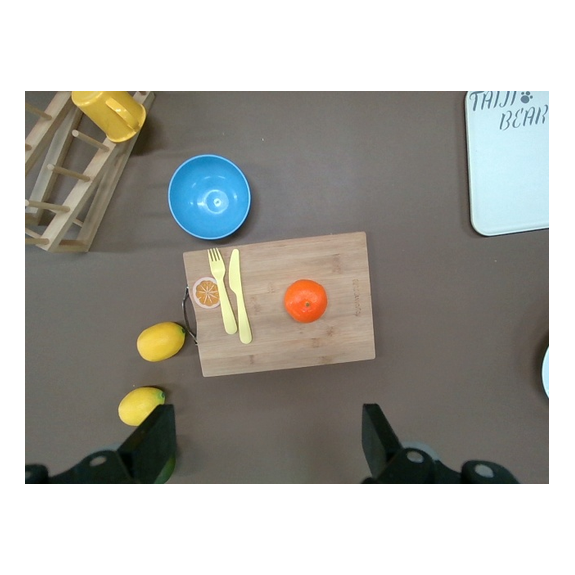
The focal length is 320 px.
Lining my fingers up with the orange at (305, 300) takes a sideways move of 3.6 centimeters right.
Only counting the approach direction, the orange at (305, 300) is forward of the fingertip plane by 36.4 centimeters.
